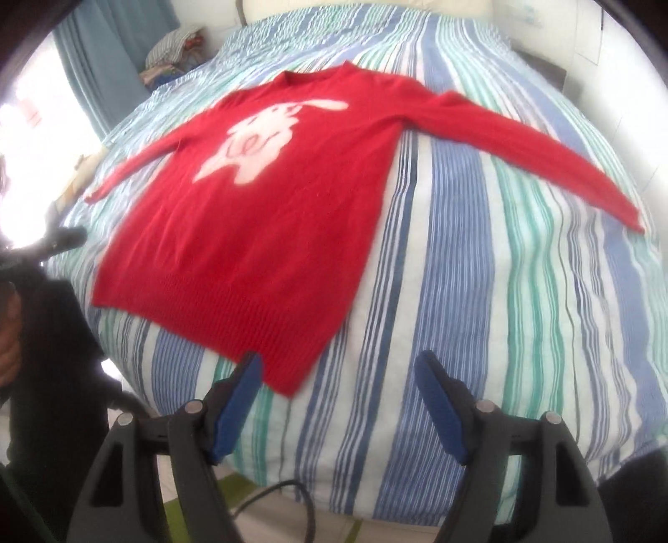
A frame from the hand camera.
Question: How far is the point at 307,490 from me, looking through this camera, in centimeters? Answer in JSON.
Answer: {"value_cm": 12.6}

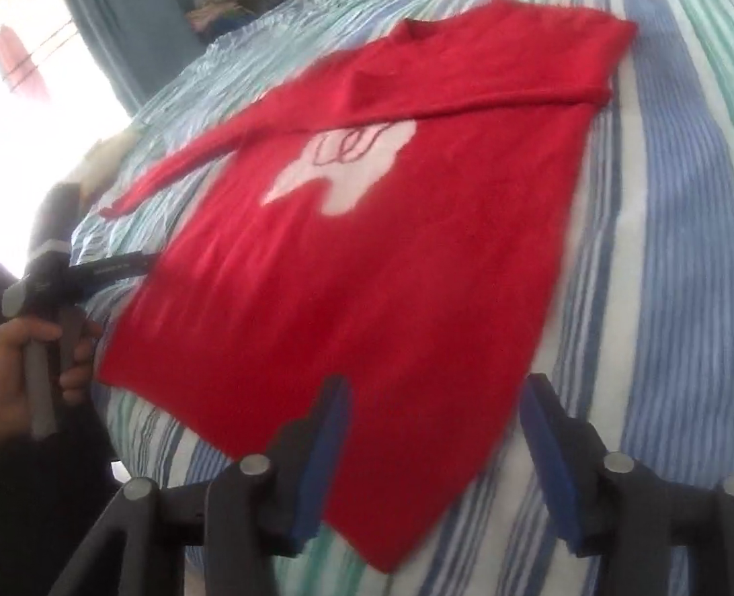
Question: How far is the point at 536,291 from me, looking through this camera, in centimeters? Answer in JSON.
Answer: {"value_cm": 16.0}

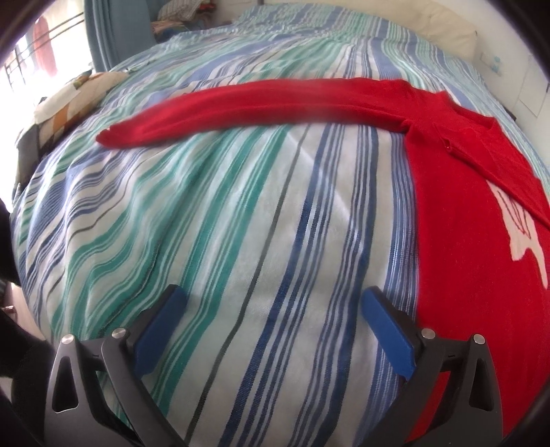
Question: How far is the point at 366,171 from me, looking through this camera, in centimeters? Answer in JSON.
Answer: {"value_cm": 13.3}

